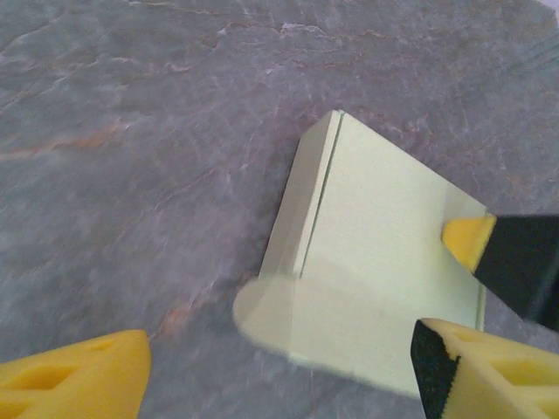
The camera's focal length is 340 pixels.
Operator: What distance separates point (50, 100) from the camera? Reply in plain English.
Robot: Estimated at 167 mm.
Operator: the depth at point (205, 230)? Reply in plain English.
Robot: 192 mm or so.
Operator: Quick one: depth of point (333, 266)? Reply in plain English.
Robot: Looks like 179 mm.
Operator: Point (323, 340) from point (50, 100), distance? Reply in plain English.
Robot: It comes to 178 mm.
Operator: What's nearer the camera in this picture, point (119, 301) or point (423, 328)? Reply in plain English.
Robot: Closer: point (423, 328)
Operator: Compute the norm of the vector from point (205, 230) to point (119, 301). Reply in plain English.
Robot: Roughly 56 mm.
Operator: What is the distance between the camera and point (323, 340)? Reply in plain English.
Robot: Maybe 167 mm.
